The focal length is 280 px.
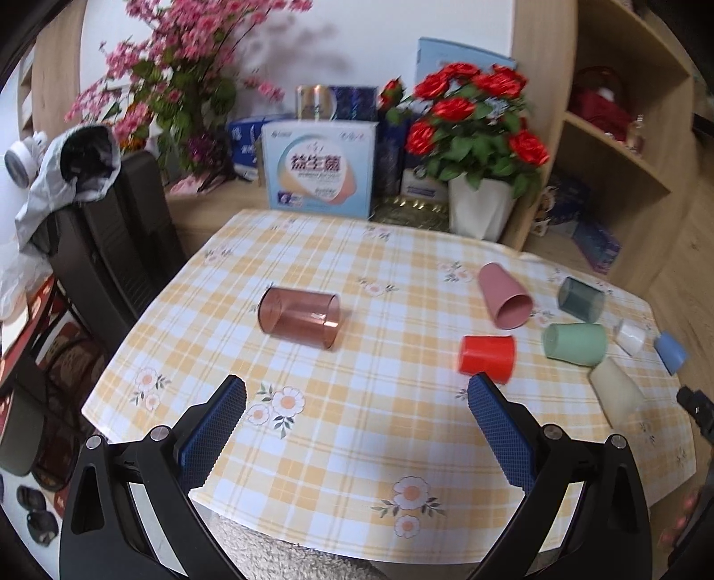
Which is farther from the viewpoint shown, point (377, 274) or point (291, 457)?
point (377, 274)

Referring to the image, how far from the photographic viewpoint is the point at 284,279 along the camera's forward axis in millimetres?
450

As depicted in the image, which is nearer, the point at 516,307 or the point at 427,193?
the point at 516,307

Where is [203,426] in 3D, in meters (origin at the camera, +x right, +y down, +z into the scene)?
(-0.050, 0.043, 0.073)

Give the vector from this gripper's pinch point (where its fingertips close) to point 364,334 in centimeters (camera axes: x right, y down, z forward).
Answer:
(1.3, 1.8, 24.7)

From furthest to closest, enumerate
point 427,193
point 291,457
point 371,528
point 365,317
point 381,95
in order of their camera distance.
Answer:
point 427,193 → point 381,95 → point 365,317 → point 291,457 → point 371,528

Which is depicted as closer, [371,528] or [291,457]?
[371,528]

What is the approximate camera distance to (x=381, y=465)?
24.9 centimetres

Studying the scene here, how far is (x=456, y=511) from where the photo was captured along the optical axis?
0.679 feet

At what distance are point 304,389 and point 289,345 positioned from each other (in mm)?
68

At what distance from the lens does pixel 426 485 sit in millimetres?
232

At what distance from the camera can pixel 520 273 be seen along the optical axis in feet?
1.646

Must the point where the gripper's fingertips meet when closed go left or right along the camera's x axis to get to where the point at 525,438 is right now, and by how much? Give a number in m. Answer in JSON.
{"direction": "right", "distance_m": 0.053}

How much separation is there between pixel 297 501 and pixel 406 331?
26.4 cm

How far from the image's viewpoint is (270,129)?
54.7 centimetres

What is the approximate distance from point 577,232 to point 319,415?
0.965 metres

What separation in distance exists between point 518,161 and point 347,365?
0.437 meters

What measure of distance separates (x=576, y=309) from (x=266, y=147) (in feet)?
2.548

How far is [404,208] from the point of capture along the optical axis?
0.728 m

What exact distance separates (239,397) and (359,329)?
0.287 meters

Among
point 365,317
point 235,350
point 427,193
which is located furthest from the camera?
point 427,193

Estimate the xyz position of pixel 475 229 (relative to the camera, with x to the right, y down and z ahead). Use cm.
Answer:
(26.8, -14.8, 55.8)

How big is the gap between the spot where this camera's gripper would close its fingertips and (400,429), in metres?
0.195

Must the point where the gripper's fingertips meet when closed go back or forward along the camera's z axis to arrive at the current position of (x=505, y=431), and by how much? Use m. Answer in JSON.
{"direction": "back", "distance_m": 0.055}

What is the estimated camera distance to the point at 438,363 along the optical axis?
1.137 feet

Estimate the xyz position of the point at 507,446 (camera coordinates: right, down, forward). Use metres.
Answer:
(0.051, 0.051, 0.072)

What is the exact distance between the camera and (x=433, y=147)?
437 mm
